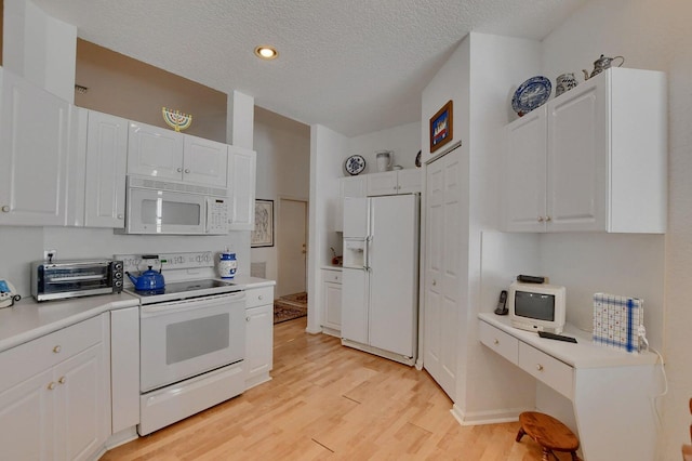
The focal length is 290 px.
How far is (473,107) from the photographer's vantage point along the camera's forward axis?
6.96ft

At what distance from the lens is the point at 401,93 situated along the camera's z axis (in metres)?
3.07

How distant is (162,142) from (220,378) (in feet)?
6.39

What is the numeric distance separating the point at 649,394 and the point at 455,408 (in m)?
1.19

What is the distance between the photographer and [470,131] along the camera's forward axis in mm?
2129

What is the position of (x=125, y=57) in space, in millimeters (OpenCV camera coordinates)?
(-2223, -1742, 2967)

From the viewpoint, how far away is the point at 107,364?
1.80 meters

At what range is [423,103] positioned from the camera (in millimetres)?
3010

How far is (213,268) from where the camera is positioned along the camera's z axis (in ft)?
9.65

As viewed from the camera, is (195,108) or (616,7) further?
(195,108)

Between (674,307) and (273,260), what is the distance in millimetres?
5034

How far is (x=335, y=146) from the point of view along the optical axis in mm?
4285

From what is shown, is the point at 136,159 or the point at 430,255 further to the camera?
the point at 430,255

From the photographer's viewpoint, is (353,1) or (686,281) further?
(353,1)

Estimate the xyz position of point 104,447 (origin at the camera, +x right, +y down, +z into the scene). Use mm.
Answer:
(-1508, 1353, 1833)

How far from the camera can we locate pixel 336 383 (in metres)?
2.71

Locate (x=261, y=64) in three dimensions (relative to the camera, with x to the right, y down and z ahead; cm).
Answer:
(-74, -145, 256)

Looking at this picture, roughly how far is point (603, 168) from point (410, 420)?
2027 mm

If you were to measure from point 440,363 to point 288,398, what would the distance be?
4.45 feet

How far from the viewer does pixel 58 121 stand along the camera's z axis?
1.84m

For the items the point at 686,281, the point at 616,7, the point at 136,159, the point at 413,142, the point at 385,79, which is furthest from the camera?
the point at 413,142

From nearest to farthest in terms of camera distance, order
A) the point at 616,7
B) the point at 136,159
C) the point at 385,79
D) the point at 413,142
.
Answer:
the point at 616,7 → the point at 136,159 → the point at 385,79 → the point at 413,142

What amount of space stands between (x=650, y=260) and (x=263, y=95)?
132 inches
